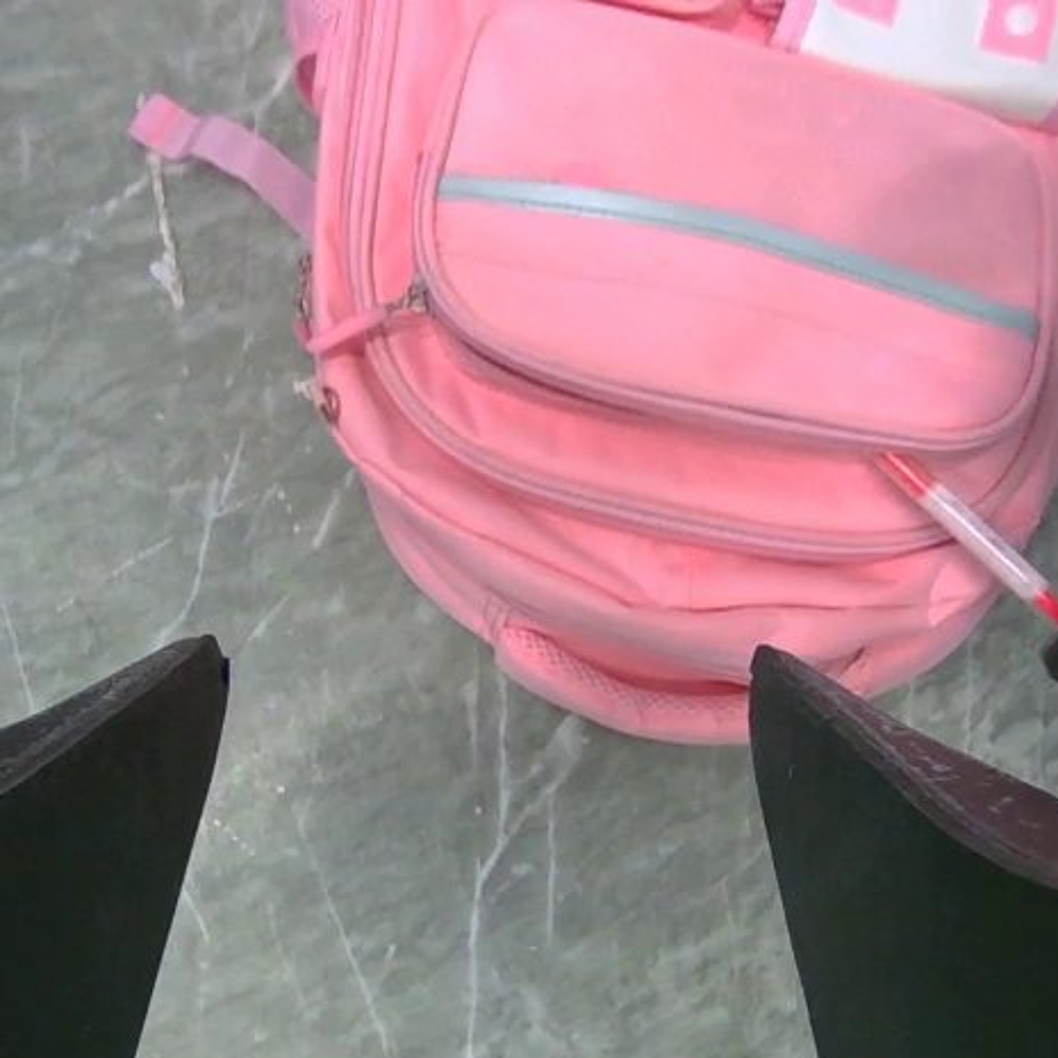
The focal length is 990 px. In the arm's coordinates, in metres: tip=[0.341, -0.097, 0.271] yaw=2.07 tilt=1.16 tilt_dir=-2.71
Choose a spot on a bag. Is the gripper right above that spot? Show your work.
Bag: at (747, 296)
Going straight down, the gripper lands at: (411, 761)
Gap right in the picture ≈ 0.097 m
Gap up in the picture ≈ 0.144 m
Picture right, in the arm's axes = (cos(yaw), sin(yaw)) = (cos(2.07), sin(2.07)) = (-0.479, 0.878)
Picture up, in the arm's axes = (-sin(yaw), cos(yaw)) = (-0.878, -0.479)
Move = gap right × picture right + gap up × picture up = 0.097 × (-0.479, 0.878) + 0.144 × (-0.878, -0.479) = (-0.173, 0.016) m
Goal = tip + move = (0.341, -0.097) + (-0.173, 0.016) = (0.168, -0.081) m
Distance to move = √((-0.173)² + 0.016²) = 0.174 m
Lined up (within 0.02 m)? 0.174 ≥ 0.02, so no
